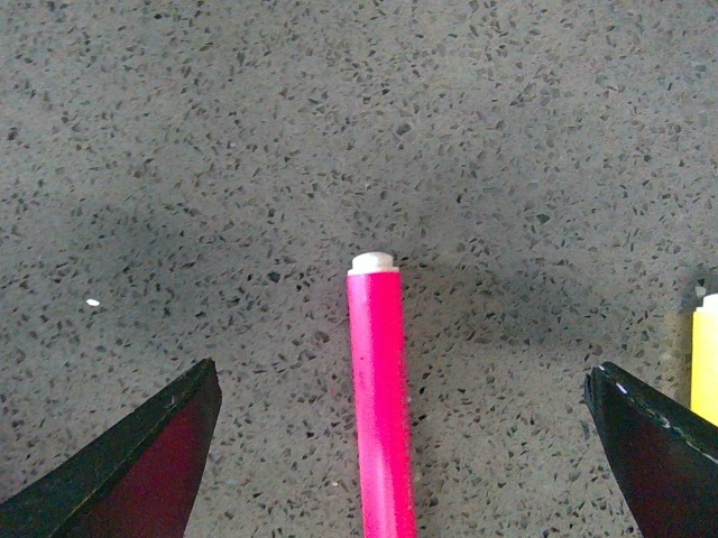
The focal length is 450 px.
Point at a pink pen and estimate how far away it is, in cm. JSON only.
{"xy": [375, 279], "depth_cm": 12.4}
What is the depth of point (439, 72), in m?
0.140
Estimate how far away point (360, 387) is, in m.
0.124
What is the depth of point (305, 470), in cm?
13.3
